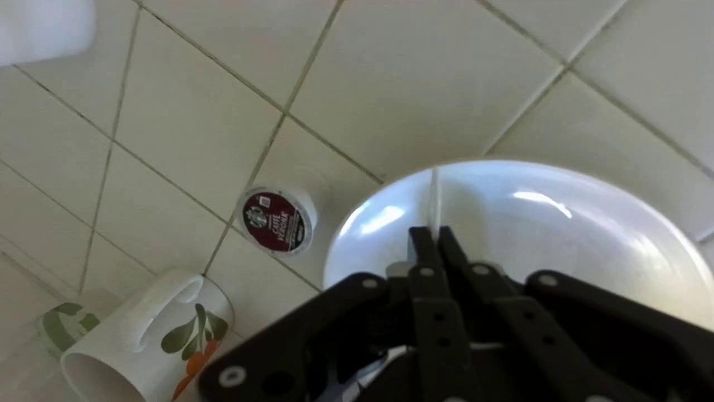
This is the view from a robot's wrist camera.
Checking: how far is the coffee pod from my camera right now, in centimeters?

23.5 cm, roughly.

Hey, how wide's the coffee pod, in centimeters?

4.6 cm or so.

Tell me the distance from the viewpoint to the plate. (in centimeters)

I'd say 22.2 cm.

